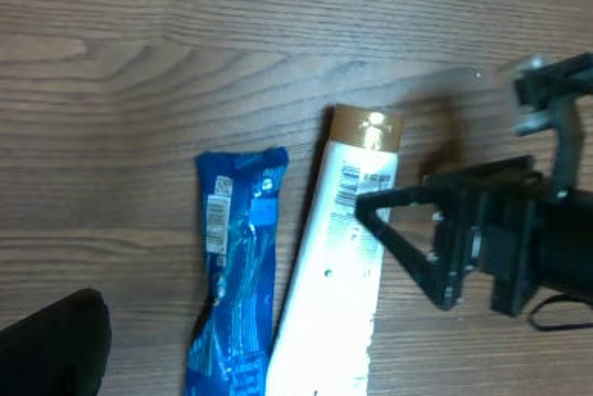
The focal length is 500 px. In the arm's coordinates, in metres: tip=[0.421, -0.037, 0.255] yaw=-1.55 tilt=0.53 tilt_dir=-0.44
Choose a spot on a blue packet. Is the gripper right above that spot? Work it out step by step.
Blue packet: at (240, 178)
Going straight down, the gripper lands at: (271, 199)
Error right in the image: about -0.020 m
Error up in the image: about 0.014 m
Image right, in the arm's axes = (cos(yaw), sin(yaw)) = (cos(-1.55), sin(-1.55)) = (0.021, -1.000)
Image up, in the arm's axes = (-sin(yaw), cos(yaw)) = (1.000, 0.021)
Move = error right * image right + error up * image up = -0.020 * (0.021, -1.000) + 0.014 * (1.000, 0.021) = (0.014, 0.020) m
New position = tip + move = (0.421, -0.037) + (0.014, 0.020) = (0.435, -0.017) m
Distance to move = sqrt(0.014^2 + 0.020^2) = 0.024 m
Lined up (within 0.02 m)? 0.024 >= 0.02, so no
